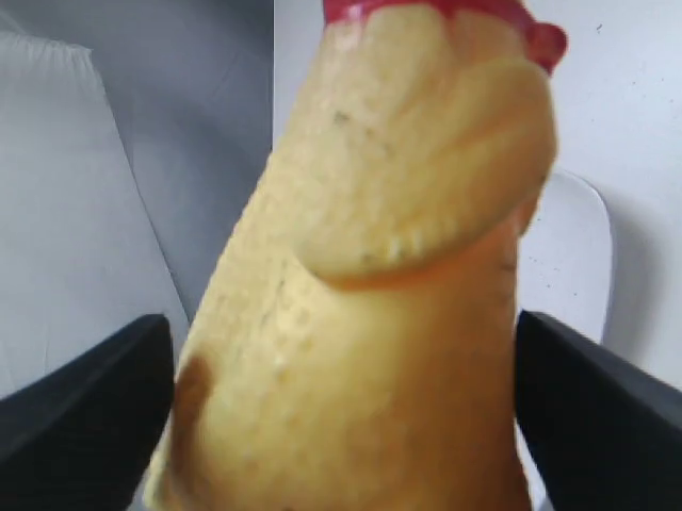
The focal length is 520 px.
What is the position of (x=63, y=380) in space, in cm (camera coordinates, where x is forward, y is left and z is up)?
(8.5, 4.4, -2.4)

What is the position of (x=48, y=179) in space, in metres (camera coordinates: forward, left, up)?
(0.664, 0.364, 0.066)

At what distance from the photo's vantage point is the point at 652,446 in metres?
0.07

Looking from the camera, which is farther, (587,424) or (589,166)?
(589,166)

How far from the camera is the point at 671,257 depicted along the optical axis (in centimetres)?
25.2

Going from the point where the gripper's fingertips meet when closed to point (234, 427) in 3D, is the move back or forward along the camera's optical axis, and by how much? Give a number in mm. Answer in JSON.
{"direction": "back", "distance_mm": 27}

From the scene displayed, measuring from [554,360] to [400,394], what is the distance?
1.34 inches

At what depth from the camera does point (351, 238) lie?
8.6 cm

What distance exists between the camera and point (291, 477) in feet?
0.29

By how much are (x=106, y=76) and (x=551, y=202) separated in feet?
2.09

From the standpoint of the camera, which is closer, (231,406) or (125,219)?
(231,406)

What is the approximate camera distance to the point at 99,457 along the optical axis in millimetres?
86

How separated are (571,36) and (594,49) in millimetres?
19

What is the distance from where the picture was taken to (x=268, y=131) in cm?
85.6

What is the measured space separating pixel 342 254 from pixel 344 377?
0.02 m

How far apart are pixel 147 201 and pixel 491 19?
0.70 metres

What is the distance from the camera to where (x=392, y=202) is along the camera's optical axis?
8.6cm

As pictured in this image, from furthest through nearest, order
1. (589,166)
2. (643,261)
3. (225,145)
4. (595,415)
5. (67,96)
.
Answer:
(225,145)
(67,96)
(589,166)
(643,261)
(595,415)

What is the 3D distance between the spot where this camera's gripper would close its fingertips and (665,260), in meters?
0.21

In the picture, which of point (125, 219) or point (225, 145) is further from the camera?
point (225, 145)

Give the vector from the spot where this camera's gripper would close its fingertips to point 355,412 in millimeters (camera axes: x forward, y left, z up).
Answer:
(-34, -1, 3)

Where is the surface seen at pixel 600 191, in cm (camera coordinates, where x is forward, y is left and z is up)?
(28.6, -14.1, 2.2)

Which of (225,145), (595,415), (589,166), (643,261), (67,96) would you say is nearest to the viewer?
(595,415)

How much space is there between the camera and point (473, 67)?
9.1cm

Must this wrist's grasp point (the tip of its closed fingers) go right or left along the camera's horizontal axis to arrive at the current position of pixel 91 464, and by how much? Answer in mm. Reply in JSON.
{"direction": "left", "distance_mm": 41}

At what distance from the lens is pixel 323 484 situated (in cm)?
8.7
